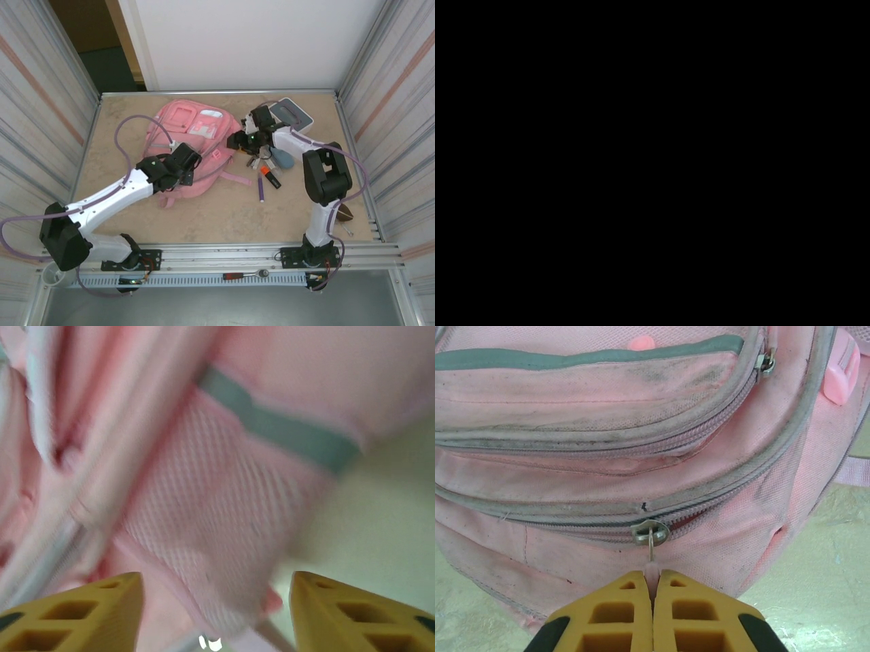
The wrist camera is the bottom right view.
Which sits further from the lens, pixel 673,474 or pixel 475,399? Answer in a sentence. Pixel 475,399 is further.
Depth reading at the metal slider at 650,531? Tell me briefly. 106 millimeters or so.
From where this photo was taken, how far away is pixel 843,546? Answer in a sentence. I'd estimate 228 millimeters.
